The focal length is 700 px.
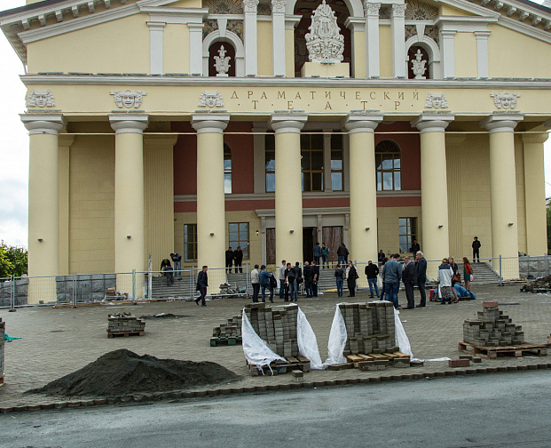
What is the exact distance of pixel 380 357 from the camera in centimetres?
1174

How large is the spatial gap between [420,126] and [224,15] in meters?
10.4

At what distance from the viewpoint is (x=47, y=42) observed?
1185 inches

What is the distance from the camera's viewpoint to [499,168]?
3274 centimetres

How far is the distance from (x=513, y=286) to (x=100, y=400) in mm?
24839

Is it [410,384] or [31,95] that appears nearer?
[410,384]

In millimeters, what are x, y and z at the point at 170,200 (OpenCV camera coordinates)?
(-5240, -1201, 35669)

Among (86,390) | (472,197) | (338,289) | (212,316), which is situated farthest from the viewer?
(472,197)

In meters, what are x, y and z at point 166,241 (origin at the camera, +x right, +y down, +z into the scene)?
(-5.41, 0.84, 35.48)

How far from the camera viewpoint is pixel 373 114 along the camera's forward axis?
3161 cm

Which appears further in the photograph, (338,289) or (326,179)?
(326,179)

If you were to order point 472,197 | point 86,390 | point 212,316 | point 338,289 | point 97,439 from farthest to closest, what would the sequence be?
point 472,197 → point 338,289 → point 212,316 → point 86,390 → point 97,439

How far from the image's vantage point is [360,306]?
12.5 metres

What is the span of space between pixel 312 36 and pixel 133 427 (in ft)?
84.8

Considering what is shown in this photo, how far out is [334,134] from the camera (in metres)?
37.8

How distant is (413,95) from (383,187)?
6.99 metres

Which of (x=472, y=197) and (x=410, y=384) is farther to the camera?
(x=472, y=197)

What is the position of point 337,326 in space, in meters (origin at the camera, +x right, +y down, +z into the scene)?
(1.07, 1.74, 12.06)

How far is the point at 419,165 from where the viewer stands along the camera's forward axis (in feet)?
125

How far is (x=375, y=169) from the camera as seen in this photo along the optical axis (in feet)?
117

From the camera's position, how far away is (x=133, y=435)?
807 centimetres

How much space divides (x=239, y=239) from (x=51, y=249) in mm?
9893

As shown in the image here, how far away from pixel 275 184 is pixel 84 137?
978 centimetres
